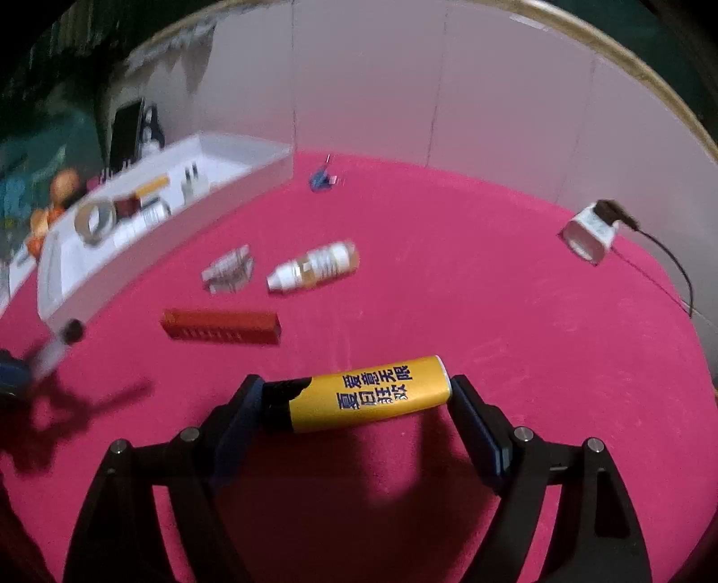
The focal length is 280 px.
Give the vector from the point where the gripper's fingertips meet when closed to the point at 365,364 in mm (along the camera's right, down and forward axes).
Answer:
(3, -3, 19)

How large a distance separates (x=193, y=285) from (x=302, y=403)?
14.1cm

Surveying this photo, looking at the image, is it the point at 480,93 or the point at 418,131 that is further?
the point at 418,131

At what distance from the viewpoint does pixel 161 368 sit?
139 mm

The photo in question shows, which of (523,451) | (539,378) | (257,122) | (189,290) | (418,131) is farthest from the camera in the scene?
(257,122)

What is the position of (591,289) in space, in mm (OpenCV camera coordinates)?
(218, -13, 188)

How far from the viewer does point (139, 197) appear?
0.813 feet

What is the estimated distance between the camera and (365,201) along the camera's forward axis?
260 millimetres

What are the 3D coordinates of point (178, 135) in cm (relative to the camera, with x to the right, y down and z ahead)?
(-34.8, -32.7, 37.9)

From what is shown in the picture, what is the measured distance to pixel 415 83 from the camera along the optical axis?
25.1 cm

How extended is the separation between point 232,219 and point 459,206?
0.23m

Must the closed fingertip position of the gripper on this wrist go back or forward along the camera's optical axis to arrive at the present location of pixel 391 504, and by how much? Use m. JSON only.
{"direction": "back", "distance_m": 0.029}

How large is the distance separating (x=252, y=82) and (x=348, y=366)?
41.6 centimetres

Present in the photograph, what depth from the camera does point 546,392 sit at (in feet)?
0.43

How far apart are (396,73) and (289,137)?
7.31 inches

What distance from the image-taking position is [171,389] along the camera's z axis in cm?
13.1

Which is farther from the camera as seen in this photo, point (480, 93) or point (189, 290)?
point (480, 93)

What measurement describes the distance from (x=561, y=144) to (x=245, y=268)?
387 mm

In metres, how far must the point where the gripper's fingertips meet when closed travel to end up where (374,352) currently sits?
0.03

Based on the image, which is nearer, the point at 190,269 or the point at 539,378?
the point at 539,378

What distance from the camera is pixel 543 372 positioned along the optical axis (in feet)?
0.46

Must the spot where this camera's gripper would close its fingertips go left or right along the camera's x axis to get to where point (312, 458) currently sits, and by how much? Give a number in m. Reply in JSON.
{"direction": "left", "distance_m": 0.022}

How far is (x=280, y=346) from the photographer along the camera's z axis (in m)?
0.15

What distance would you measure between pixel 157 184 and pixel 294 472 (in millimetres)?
395

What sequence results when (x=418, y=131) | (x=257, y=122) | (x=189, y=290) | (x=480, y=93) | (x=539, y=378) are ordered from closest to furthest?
(x=539, y=378), (x=189, y=290), (x=480, y=93), (x=418, y=131), (x=257, y=122)

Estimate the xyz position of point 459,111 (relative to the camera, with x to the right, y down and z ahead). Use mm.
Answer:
(125, -235, 262)

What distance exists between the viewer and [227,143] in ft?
1.05
